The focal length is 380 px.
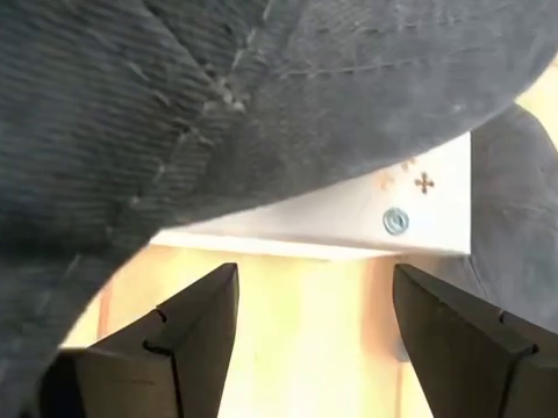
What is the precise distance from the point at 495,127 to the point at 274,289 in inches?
7.16

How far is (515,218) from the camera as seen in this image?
203mm

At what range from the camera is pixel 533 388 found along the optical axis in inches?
2.15

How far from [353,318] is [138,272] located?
0.161 metres

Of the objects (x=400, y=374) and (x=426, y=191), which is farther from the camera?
(x=400, y=374)

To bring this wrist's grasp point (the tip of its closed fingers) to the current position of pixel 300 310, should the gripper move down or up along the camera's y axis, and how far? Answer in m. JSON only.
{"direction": "down", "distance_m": 0.055}

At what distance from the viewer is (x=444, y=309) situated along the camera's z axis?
78 millimetres

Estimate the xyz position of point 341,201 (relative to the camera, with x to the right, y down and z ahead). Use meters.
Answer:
(0.022, -0.003, 0.134)

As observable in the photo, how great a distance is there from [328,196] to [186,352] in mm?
83

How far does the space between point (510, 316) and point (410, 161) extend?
8.0 centimetres

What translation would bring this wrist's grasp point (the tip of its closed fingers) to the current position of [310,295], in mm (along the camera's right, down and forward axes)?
(13, 45, 172)

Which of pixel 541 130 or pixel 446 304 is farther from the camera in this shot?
pixel 541 130

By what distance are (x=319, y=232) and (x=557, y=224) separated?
0.575 ft

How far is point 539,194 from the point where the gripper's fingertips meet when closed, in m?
0.170

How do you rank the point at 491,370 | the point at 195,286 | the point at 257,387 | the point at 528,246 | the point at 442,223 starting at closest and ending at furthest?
1. the point at 491,370
2. the point at 195,286
3. the point at 442,223
4. the point at 528,246
5. the point at 257,387

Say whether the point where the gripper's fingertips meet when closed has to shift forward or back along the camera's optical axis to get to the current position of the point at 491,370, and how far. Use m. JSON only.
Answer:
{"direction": "back", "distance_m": 0.046}

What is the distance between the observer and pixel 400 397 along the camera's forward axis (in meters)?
0.280

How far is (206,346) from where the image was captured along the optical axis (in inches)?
2.92

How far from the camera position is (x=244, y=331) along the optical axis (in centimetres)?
27.0

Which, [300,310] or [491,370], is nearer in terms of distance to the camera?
[491,370]

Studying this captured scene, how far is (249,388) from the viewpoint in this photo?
0.868 ft

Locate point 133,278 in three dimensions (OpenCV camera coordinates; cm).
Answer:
(-10.2, 4.8, 26.3)

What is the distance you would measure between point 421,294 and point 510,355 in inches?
1.13

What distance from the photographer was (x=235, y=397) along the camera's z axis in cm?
26.2

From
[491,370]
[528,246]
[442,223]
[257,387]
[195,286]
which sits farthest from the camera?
[257,387]

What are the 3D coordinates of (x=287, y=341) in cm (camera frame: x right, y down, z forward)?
(0.6, 9.7, 27.4)

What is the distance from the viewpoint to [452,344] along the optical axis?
0.245 ft
